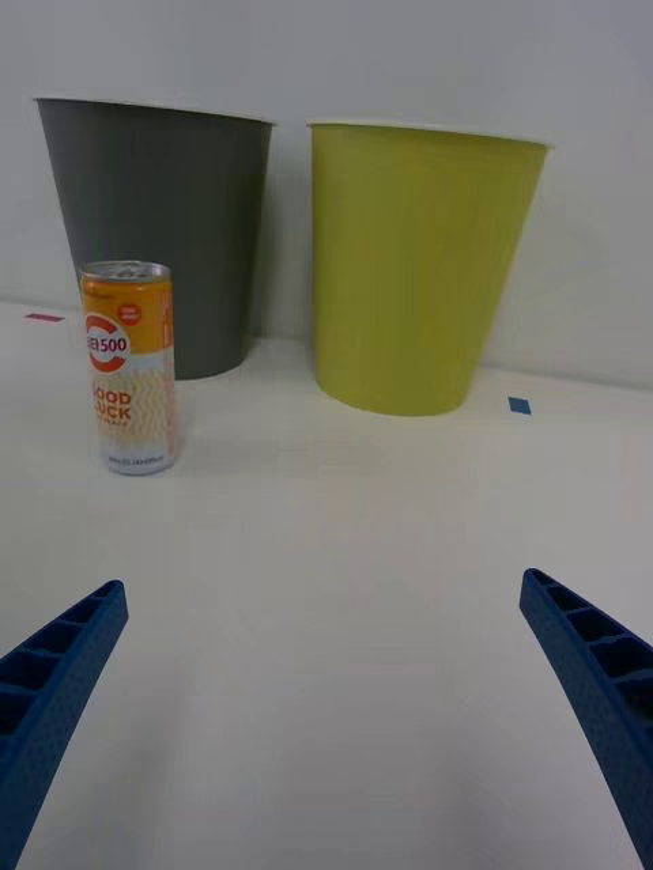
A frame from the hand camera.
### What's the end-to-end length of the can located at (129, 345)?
about 138mm

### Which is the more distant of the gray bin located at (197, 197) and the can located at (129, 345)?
the gray bin

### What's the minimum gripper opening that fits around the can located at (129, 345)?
about 49mm

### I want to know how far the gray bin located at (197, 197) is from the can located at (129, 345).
about 187mm

